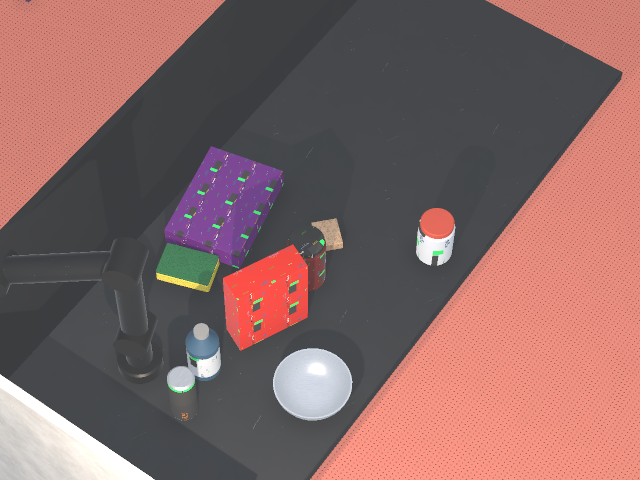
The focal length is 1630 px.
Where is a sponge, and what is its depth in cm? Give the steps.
Location: (187, 267)
Endpoints: (160, 260), (215, 274)
Apparent size = √((215 - 160)² + (274 - 260)²) = 57 px
True size ≈ 11.7 cm
Depth = focal length × true size / apparent size = 1630 × 11.7 / 57 = 334.6 cm
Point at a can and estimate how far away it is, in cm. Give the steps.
Location: (182, 393)
Endpoints: (169, 394), (195, 391)
Apparent size = √((195 - 169)² + (394 - 391)²) = 26 px
True size ≈ 4.9 cm
Depth = focal length × true size / apparent size = 1630 × 4.9 / 26 = 307.2 cm
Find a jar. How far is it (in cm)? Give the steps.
Location: (435, 236)
Endpoints: (432, 264), (438, 208)
Apparent size = √((438 - 432)² + (264 - 208)²) = 56 px
True size ≈ 12.3 cm
Depth = focal length × true size / apparent size = 1630 × 12.3 / 56 = 358.0 cm
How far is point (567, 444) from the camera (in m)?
3.86
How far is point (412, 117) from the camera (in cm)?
360.6
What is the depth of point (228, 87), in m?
3.66
